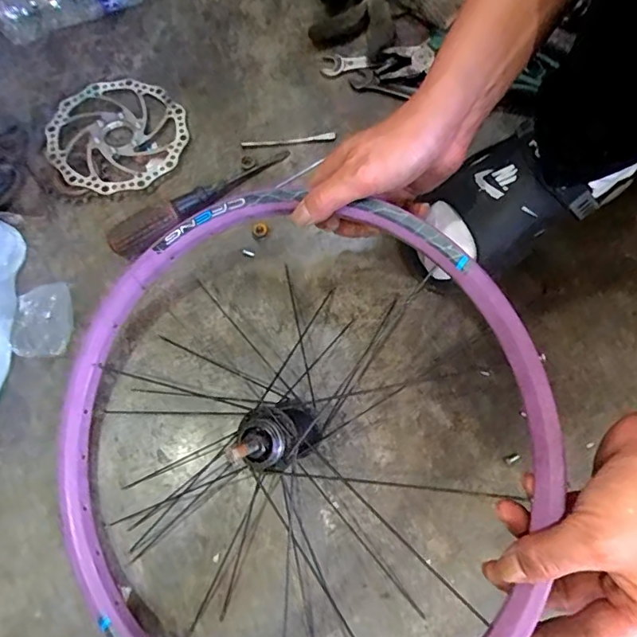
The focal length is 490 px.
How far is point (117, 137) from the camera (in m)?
0.548
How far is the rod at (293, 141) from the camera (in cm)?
55.4
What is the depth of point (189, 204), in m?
0.508
